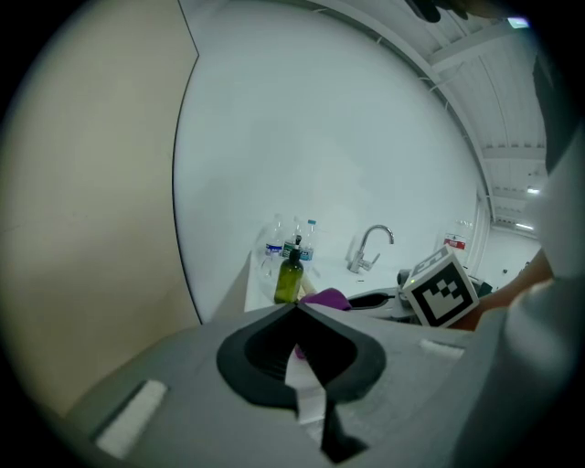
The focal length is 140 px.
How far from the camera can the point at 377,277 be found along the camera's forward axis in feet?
2.24

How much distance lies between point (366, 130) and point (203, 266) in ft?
3.40

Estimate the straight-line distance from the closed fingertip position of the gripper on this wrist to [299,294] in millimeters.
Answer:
282

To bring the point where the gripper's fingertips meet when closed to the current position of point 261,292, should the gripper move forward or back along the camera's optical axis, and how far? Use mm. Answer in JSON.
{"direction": "forward", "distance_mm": 240}

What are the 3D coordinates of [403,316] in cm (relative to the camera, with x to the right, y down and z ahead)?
(12.1, 9.2, 11.4)

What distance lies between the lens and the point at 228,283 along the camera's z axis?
580 mm

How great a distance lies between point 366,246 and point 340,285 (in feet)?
0.98

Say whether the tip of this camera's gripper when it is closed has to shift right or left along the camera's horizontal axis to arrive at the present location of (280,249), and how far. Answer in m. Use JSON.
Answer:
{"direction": "left", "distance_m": 0.058}

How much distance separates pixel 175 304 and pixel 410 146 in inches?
60.36

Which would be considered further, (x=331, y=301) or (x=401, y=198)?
(x=401, y=198)

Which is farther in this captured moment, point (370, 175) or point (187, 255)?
point (370, 175)

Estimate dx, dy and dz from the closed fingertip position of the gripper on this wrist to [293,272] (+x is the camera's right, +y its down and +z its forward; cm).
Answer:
(-0.8, 3.8, 20.4)

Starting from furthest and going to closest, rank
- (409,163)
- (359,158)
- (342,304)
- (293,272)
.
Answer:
1. (409,163)
2. (359,158)
3. (293,272)
4. (342,304)

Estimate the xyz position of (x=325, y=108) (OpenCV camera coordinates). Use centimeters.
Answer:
(15.2, -59.6, 51.1)

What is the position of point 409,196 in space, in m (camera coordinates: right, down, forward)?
(0.731, -0.240, 0.710)

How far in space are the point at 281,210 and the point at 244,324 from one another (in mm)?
520

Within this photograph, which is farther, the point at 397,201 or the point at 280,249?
the point at 397,201

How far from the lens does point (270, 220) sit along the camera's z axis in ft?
1.85

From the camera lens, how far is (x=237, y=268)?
57.4 centimetres

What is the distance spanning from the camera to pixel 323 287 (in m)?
0.49

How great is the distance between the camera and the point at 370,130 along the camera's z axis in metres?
0.57

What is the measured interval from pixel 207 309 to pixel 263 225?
0.53 meters

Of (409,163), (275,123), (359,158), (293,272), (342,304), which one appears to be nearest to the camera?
(342,304)

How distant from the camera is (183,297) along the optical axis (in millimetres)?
479

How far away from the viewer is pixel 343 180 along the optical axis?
59.7 centimetres

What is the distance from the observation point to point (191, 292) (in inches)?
21.64

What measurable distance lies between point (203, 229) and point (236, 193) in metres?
0.20
